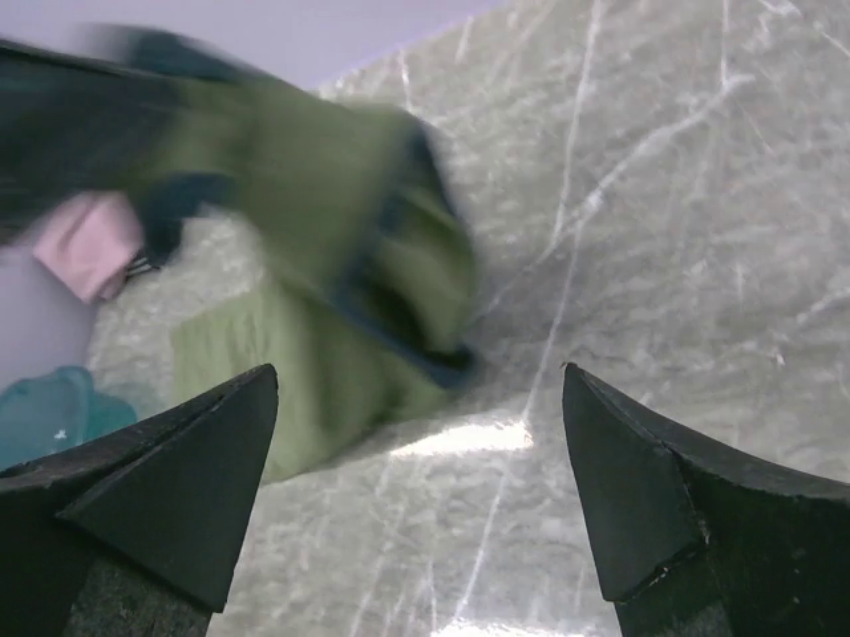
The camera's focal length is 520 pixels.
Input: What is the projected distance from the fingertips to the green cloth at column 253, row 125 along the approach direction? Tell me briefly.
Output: The approach-axis offset between the TCP and the green cloth at column 253, row 125 is 12.6cm.
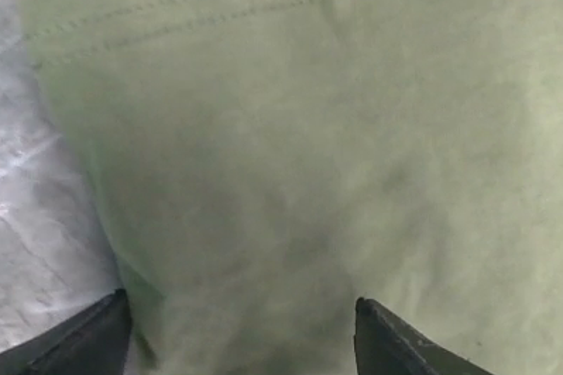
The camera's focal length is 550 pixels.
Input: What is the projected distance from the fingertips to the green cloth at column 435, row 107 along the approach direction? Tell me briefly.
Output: The approach-axis offset between the TCP and the green cloth at column 435, row 107 is 4.6cm.
